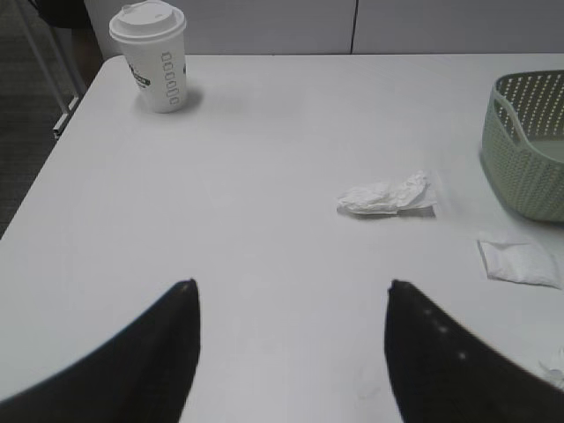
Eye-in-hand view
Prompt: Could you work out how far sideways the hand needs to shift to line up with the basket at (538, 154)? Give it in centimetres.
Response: right 22.4

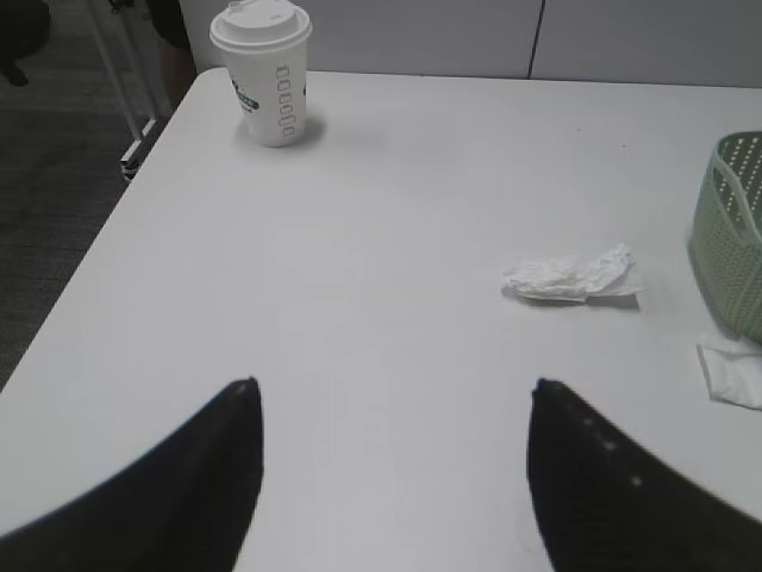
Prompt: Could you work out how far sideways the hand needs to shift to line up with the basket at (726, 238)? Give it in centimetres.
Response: right 24.1

